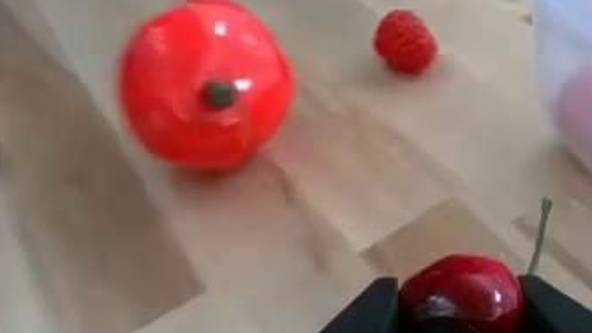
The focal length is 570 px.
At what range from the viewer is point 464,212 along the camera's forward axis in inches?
7.09

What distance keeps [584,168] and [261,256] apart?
11.2 cm

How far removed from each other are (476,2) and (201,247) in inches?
7.09

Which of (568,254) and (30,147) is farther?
(30,147)

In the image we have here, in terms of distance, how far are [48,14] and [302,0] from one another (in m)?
0.147

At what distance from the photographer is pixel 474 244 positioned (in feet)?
0.556

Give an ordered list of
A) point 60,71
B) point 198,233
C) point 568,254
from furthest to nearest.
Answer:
point 60,71 > point 198,233 > point 568,254

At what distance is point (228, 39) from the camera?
0.651 ft

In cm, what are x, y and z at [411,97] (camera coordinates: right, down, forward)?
(4.7, -2.8, 23.1)

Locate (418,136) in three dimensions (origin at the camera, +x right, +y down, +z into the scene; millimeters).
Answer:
(46, -11, 212)

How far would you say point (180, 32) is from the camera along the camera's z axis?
7.70 inches

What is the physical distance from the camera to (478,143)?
0.662 feet

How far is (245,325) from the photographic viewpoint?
16.9 cm

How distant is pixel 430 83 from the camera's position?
235 millimetres

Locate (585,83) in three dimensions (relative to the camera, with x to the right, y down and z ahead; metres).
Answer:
(0.081, -0.024, 0.150)

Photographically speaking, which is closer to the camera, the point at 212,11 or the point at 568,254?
the point at 568,254

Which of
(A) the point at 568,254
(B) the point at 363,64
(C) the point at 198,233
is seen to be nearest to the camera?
(A) the point at 568,254

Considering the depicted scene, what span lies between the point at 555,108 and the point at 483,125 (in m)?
0.035

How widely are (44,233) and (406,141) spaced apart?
5.18 inches

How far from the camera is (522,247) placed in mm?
164

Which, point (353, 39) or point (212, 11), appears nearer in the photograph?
point (212, 11)

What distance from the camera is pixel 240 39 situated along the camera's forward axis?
0.658ft

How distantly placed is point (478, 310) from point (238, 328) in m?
0.096
